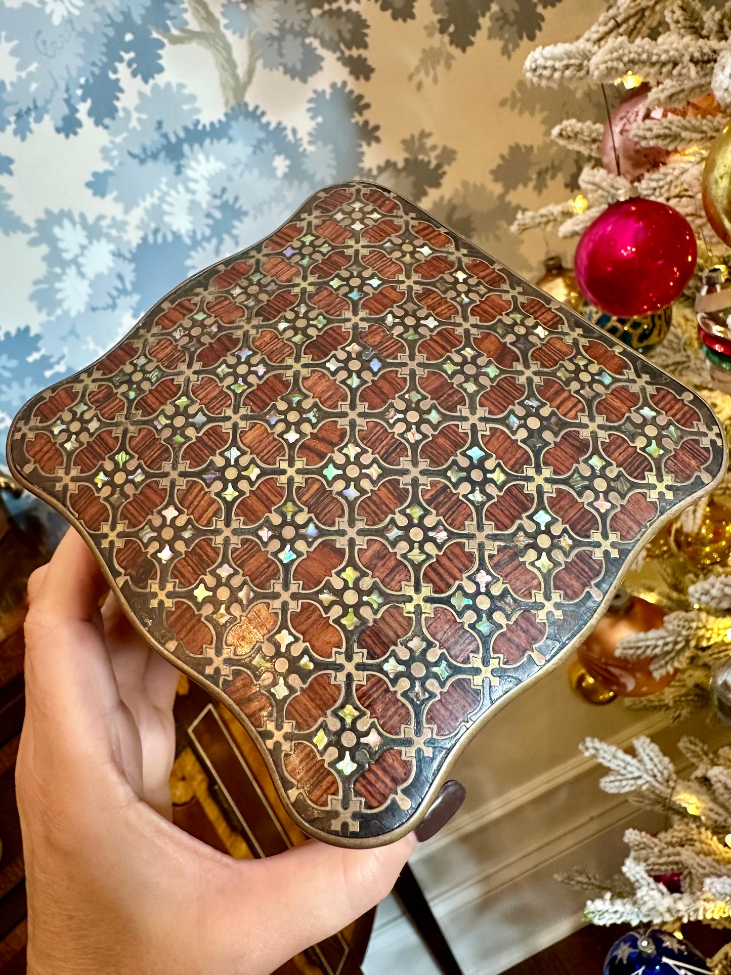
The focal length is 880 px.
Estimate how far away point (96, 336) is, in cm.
62.8
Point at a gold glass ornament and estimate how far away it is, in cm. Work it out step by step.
Pixel: (607, 648)
Endpoints: (621, 696), (626, 594)
Size in the image = √((626 − 621)² + (696 − 594)²) = 102 px
Actual size ≈ 6.6 cm
Depth = focal length × actual size ÷ size in the image = 880 × 6.6 ÷ 102 = 56.9 cm
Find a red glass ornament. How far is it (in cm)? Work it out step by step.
Pixel: (636, 257)
Endpoints: (584, 294), (687, 221)
Size in the image = √((687 − 584)² + (294 − 221)²) = 126 px
Actual size ≈ 6.4 cm
Depth = focal length × actual size ÷ size in the image = 880 × 6.4 ÷ 126 = 44.7 cm
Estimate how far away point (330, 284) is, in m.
0.450
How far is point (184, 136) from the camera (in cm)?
58.2
